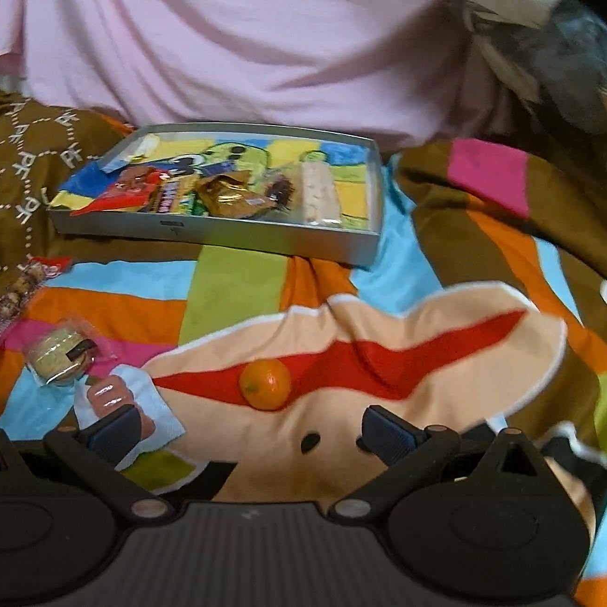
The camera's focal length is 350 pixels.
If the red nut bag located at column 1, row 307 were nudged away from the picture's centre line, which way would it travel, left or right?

left

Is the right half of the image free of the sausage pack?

yes

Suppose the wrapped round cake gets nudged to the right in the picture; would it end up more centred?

yes

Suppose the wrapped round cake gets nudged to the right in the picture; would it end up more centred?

yes

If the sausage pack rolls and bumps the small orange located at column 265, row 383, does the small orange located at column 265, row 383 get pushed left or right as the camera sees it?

right

